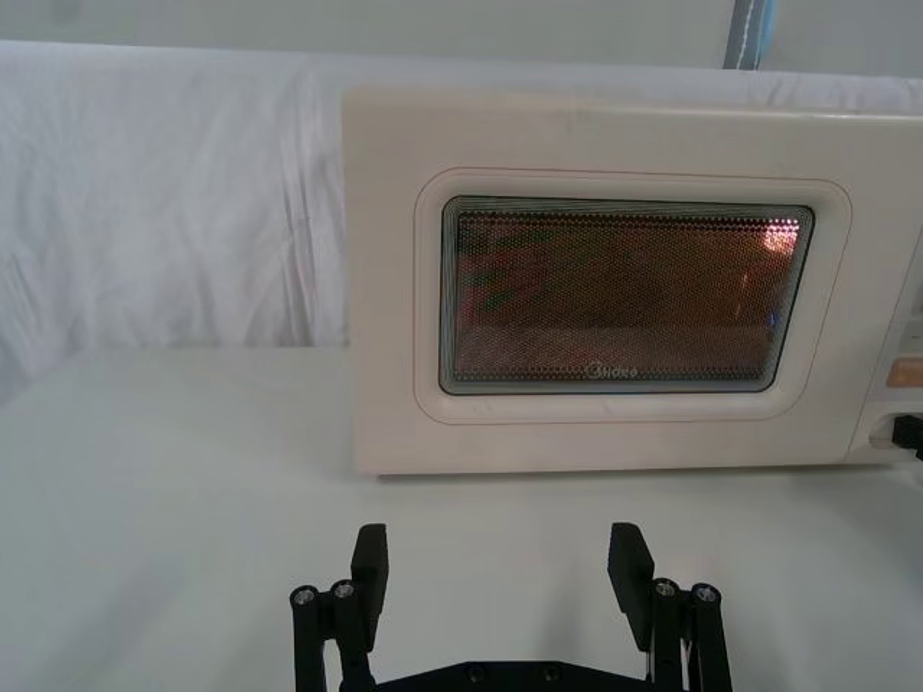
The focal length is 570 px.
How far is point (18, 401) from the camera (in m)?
0.488
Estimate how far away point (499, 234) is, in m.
0.325
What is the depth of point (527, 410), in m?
0.368
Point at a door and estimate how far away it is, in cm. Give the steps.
Position in the image: (620, 309)
Edges: (630, 107), (635, 468)
Size in the image = √((635 − 630)² + (468 − 107)²) = 361 px
Real size ≈ 23.0 cm
Distance from the camera = focal length × real size / size in the image = 570 × 23.0 / 361 = 36.3 cm
